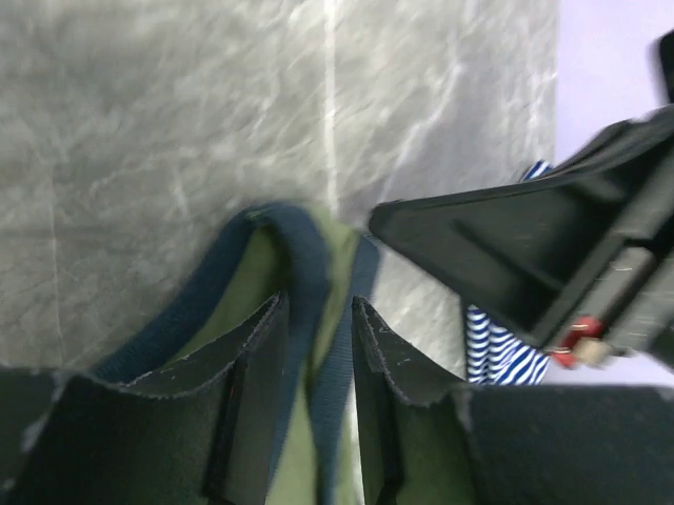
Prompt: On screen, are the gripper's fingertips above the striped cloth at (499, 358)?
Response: Yes.

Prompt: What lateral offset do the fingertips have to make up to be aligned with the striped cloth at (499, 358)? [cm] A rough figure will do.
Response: Right 14 cm.

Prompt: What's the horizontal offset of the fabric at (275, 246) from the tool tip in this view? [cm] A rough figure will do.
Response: Left 2 cm.

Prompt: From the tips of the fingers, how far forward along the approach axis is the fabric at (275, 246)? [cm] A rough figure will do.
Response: Approx. 2 cm.

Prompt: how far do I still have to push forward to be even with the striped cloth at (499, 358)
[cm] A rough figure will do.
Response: Approx. 7 cm.

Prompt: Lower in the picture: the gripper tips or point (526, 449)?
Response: Point (526, 449).

